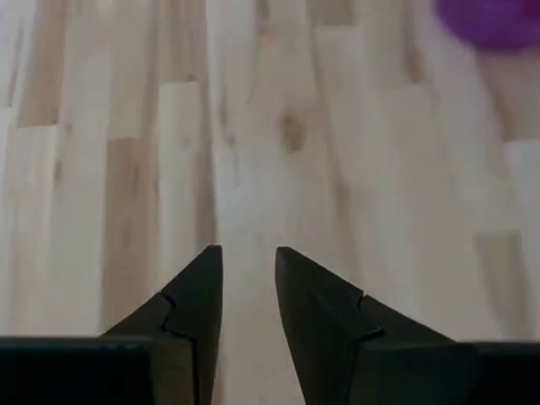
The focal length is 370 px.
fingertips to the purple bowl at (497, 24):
31.6 cm.
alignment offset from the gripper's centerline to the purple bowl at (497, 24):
20.9 cm to the right and 9.4 cm up.
